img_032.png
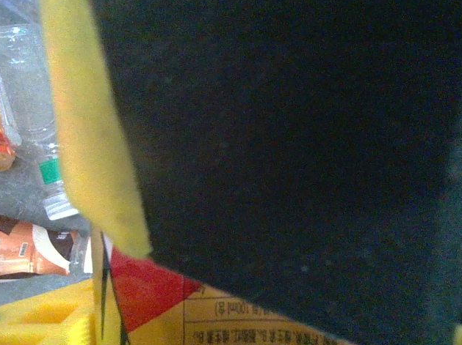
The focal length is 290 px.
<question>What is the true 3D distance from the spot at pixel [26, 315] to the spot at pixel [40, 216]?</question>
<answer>24.0 cm</answer>
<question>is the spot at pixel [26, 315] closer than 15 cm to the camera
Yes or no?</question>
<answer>Yes</answer>
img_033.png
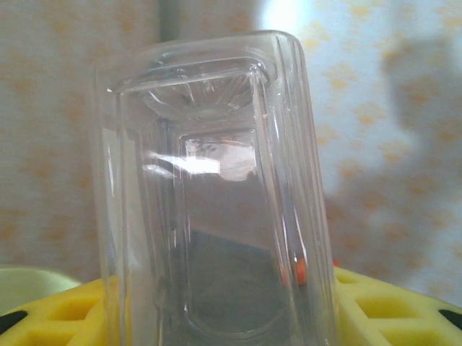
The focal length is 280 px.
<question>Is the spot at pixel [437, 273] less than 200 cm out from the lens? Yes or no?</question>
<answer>Yes</answer>
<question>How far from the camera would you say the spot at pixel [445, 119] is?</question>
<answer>51.3 cm</answer>
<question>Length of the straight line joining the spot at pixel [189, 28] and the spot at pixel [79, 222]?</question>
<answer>44.2 cm</answer>
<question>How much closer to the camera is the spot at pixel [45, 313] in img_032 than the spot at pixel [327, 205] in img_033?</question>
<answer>59.7 cm</answer>
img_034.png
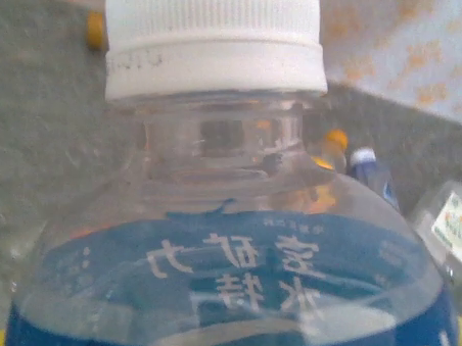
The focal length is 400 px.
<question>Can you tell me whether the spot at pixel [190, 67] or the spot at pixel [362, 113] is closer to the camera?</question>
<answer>The spot at pixel [190, 67]</answer>
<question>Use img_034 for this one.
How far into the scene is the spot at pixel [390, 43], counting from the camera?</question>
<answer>57.6 cm</answer>
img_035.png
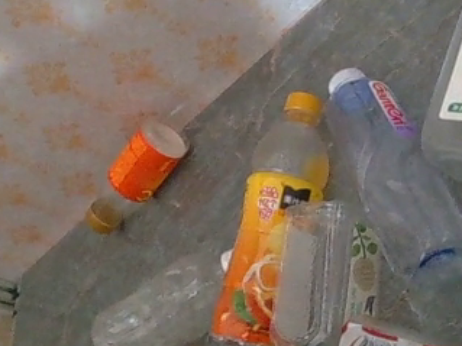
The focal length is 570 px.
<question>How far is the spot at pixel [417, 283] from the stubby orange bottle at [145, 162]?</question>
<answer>34.0 cm</answer>
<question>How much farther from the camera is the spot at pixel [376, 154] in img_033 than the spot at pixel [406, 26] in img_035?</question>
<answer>11.5 cm</answer>
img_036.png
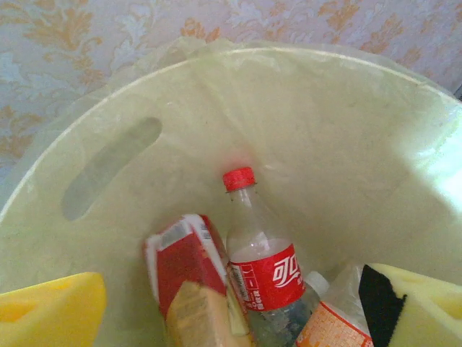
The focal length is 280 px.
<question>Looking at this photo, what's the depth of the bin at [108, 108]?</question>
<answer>16.6 cm</answer>
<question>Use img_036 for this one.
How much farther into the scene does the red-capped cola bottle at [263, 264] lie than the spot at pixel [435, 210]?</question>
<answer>6.3 cm</answer>
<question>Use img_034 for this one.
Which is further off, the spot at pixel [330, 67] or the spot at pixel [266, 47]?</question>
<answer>The spot at pixel [330, 67]</answer>
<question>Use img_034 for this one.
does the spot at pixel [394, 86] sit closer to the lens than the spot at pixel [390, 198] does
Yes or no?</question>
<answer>No</answer>
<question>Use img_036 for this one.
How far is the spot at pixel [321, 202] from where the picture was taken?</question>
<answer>27.5 cm</answer>
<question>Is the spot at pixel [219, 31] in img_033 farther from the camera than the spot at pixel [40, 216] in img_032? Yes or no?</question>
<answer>Yes</answer>
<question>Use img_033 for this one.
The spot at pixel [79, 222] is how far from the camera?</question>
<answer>51.1 cm</answer>
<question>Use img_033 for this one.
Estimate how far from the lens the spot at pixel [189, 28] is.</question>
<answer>58.8 cm</answer>
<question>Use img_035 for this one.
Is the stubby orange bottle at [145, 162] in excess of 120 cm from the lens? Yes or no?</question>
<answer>No</answer>
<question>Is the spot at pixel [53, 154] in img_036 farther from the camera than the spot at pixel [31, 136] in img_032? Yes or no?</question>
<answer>No</answer>
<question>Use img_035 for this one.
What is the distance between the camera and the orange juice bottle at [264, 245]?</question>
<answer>42.2 cm</answer>
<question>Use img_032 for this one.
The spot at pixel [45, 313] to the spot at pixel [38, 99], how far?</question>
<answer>22.1 cm</answer>
